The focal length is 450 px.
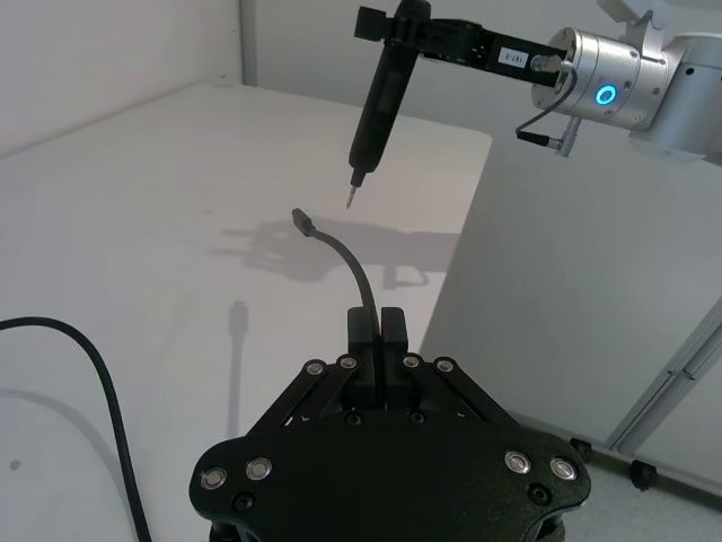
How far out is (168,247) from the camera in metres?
0.373

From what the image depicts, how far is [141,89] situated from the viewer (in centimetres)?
64.3

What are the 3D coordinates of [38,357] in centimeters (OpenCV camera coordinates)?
(-19.8, 5.2, 27.1)

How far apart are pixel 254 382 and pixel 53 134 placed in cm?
47.4

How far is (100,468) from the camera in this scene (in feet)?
0.723

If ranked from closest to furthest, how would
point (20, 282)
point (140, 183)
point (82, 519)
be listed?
point (82, 519) → point (20, 282) → point (140, 183)

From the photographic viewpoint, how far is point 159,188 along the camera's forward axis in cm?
45.5

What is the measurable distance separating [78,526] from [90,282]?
18.5 centimetres

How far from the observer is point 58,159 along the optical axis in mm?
488

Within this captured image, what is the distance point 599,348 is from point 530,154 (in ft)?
1.299

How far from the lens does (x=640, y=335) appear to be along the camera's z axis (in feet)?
2.596

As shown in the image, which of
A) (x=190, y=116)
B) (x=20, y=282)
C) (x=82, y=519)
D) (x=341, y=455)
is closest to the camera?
(x=341, y=455)

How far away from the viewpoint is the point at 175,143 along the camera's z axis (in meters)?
0.548

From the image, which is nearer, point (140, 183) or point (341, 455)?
point (341, 455)

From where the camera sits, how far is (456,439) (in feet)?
0.336

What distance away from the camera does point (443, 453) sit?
99 mm

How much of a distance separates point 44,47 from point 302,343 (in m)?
0.488

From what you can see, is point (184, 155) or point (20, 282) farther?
point (184, 155)

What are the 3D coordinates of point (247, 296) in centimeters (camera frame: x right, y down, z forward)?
(-8.4, 1.8, 33.2)

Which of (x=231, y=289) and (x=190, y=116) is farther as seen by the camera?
(x=190, y=116)

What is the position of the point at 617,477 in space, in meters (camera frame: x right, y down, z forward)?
(0.546, 0.433, 0.931)

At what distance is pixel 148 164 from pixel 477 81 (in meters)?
0.506

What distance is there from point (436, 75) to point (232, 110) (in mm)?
330
